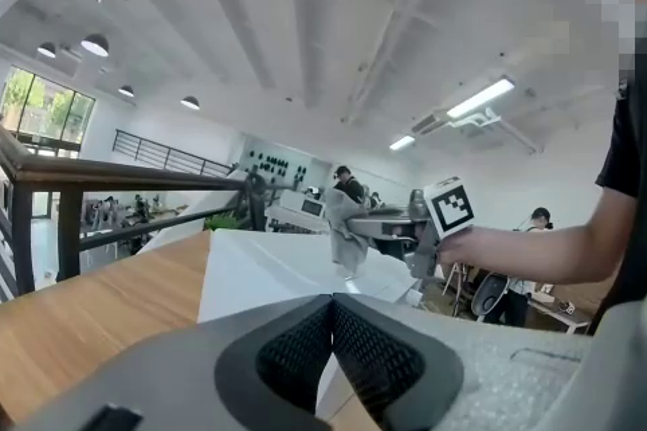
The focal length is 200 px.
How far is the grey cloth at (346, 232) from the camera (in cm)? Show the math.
True size ≈ 13.4 cm
Endpoints: (343, 192), (350, 271)
Size in the image = √((350 − 343)² + (271 − 192)²) = 79 px
Distance = focal length × true size / size in the image = 200 × 13.4 / 79 = 33.9 cm
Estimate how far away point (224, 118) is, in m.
5.631
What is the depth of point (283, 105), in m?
5.875
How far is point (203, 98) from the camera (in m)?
5.434
